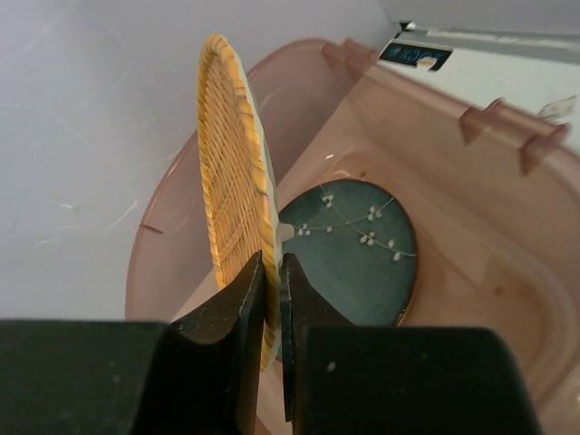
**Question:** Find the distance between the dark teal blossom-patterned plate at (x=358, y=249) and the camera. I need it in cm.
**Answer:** 37.7

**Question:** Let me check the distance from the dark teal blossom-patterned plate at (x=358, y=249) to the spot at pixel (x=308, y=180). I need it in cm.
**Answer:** 16.1

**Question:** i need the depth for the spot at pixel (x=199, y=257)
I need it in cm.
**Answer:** 50.9

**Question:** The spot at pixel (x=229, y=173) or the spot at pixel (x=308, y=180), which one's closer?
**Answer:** spot at pixel (x=229, y=173)

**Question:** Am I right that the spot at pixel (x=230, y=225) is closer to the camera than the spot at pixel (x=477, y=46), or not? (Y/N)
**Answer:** Y.

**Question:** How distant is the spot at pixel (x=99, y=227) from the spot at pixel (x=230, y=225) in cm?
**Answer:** 35.7

